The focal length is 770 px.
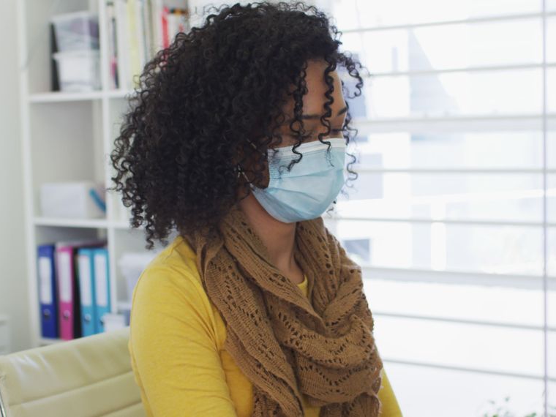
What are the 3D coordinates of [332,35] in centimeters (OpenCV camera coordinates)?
(10, -31, 137)

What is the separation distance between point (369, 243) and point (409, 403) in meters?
0.48

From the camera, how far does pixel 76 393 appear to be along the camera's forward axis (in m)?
1.20

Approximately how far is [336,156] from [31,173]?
1845mm

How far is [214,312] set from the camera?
47.1 inches

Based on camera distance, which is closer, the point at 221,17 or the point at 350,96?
the point at 221,17

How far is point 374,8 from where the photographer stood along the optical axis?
7.37 feet

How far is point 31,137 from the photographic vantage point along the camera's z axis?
286 cm

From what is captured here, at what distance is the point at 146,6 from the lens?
2.59 m

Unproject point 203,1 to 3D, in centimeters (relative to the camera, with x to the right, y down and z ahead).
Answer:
(-24, -65, 243)

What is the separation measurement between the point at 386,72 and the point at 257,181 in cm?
107

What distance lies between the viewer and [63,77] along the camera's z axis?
9.27ft

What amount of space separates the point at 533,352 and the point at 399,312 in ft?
1.31

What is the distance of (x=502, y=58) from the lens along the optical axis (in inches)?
80.2

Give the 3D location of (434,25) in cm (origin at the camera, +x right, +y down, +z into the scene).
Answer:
(43, -51, 212)

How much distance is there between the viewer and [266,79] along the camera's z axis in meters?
1.23

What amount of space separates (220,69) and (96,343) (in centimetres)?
50

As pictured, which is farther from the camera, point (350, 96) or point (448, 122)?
point (448, 122)

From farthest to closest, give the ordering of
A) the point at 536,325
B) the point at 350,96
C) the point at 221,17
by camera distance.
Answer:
1. the point at 536,325
2. the point at 350,96
3. the point at 221,17

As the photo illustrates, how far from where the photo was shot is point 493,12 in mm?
2065

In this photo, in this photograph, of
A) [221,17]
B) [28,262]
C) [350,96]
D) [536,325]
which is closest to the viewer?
[221,17]

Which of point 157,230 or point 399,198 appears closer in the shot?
point 157,230

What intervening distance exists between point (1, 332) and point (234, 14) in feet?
5.95
